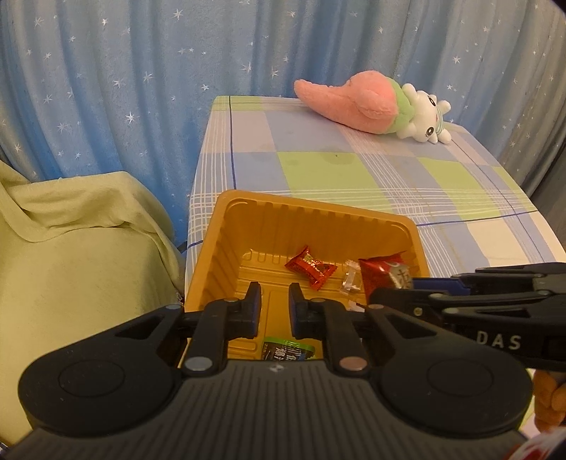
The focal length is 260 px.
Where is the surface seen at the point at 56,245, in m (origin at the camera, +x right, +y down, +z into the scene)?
(-0.698, 0.066, 0.622)

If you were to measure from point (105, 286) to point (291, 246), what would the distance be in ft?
1.857

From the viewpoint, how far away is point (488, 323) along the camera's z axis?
0.075 metres

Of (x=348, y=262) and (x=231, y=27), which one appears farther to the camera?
(x=231, y=27)

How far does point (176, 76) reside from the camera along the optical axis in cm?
57.4

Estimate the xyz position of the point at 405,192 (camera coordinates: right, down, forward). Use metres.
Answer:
(0.215, -0.054, 0.400)

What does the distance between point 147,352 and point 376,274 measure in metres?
0.143

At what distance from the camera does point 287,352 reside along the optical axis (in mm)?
203

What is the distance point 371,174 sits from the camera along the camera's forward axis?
16.55 inches

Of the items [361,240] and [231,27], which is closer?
[361,240]

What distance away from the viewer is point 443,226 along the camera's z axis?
357mm

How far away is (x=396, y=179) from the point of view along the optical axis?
0.421 metres

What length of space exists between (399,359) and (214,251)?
18.2cm

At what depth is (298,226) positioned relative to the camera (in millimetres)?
274

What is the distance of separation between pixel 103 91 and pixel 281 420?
2.568 ft

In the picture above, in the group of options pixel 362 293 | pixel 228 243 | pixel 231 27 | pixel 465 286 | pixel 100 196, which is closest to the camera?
pixel 465 286

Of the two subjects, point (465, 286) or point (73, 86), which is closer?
point (465, 286)

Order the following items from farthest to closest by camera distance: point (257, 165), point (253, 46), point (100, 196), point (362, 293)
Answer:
point (100, 196), point (253, 46), point (257, 165), point (362, 293)

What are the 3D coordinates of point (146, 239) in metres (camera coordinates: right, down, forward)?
(-0.381, 0.042, 0.709)

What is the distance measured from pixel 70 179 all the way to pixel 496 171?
3.984ft

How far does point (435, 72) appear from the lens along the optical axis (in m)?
0.614

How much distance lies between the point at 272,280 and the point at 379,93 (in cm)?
40.1

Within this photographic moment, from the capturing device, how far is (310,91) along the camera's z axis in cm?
49.8
